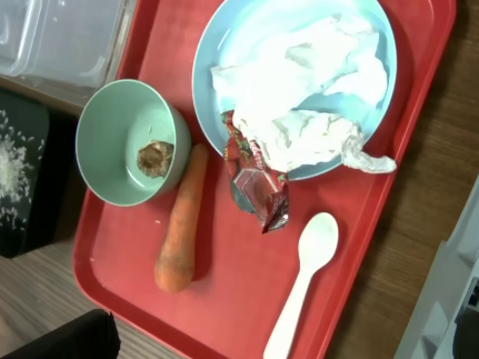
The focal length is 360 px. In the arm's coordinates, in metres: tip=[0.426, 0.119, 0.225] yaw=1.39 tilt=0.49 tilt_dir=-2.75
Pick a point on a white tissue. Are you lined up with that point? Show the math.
White tissue: pixel (312, 60)
Where the gripper would land: (357, 233)
Offset right in the picture ~ -0.033 m
Offset up in the picture ~ 0.139 m
Picture right, in the arm's axes = (cos(yaw), sin(yaw)) = (cos(1.39), sin(1.39)) = (0.180, 0.984)
Picture up, in the arm's axes = (-sin(yaw), cos(yaw)) = (-0.984, 0.180)
Move = offset right * picture right + offset up * picture up = -0.033 * (0.180, 0.984) + 0.139 * (-0.984, 0.180) = (-0.143, -0.007) m
New position = tip + move = (0.426, 0.119) + (-0.143, -0.007) = (0.283, 0.112) m
Distance to move = sqrt((-0.143)**2 + (-0.007)**2) = 0.143 m
Lined up (within 0.02 m)? 0.143 >= 0.02, so no
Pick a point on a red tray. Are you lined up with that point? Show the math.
Red tray: pixel (211, 320)
Where the gripper would land: (357, 233)
Offset right in the picture ~ -0.145 m
Offset up in the picture ~ -0.097 m
Picture right, in the arm's axes = (cos(yaw), sin(yaw)) = (cos(1.39), sin(1.39)) = (0.180, 0.984)
Picture up, in the arm's axes = (-sin(yaw), cos(yaw)) = (-0.984, 0.180)
Move = offset right * picture right + offset up * picture up = -0.145 * (0.180, 0.984) + (-0.097) * (-0.984, 0.180) = (0.069, -0.160) m
New position = tip + move = (0.426, 0.119) + (0.069, -0.160) = (0.495, -0.041) m
Distance to move = sqrt(0.069**2 + (-0.160)**2) = 0.174 m
Lined up (within 0.02 m)? 0.174 >= 0.02, so no
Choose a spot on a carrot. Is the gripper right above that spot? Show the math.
Carrot: pixel (177, 258)
Where the gripper would land: (357, 233)
Offset right in the picture ~ -0.164 m
Offset up in the picture ~ -0.028 m
Picture right, in the arm's axes = (cos(yaw), sin(yaw)) = (cos(1.39), sin(1.39)) = (0.180, 0.984)
Picture up, in the arm's axes = (-sin(yaw), cos(yaw)) = (-0.984, 0.180)
Move = offset right * picture right + offset up * picture up = -0.164 * (0.180, 0.984) + (-0.028) * (-0.984, 0.180) = (-0.002, -0.166) m
New position = tip + move = (0.426, 0.119) + (-0.002, -0.166) = (0.424, -0.047) m
Distance to move = sqrt((-0.002)**2 + (-0.166)**2) = 0.166 m
Lined up (within 0.02 m)? 0.166 >= 0.02, so no
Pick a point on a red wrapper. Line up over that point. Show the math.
Red wrapper: pixel (258, 181)
Where the gripper would land: (357, 233)
Offset right in the picture ~ -0.082 m
Offset up in the picture ~ 0.044 m
Picture right, in the arm's axes = (cos(yaw), sin(yaw)) = (cos(1.39), sin(1.39)) = (0.180, 0.984)
Picture up, in the arm's axes = (-sin(yaw), cos(yaw)) = (-0.984, 0.180)
Move = offset right * picture right + offset up * picture up = -0.082 * (0.180, 0.984) + 0.044 * (-0.984, 0.180) = (-0.058, -0.073) m
New position = tip + move = (0.426, 0.119) + (-0.058, -0.073) = (0.368, 0.046) m
Distance to move = sqrt((-0.058)**2 + (-0.073)**2) = 0.093 m
Lined up before moving (within 0.02 m)? 0.093 >= 0.02, so no
